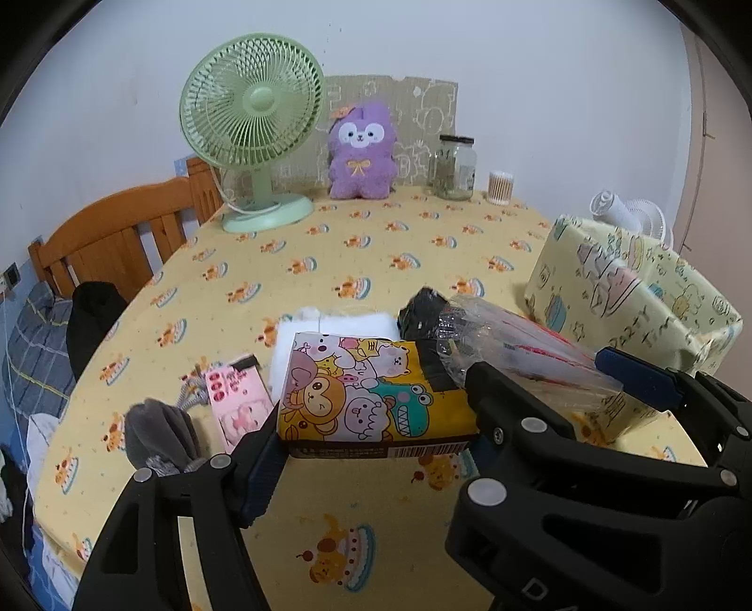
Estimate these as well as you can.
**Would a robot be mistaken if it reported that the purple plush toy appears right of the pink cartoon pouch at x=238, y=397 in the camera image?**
no

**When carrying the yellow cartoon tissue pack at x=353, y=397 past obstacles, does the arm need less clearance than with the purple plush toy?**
yes

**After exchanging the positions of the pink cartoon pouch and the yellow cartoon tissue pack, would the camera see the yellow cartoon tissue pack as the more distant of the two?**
yes

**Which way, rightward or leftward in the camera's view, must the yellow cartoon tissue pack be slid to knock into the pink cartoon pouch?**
leftward

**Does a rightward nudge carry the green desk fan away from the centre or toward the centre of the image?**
toward the centre

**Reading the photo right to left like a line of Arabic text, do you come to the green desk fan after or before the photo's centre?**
after

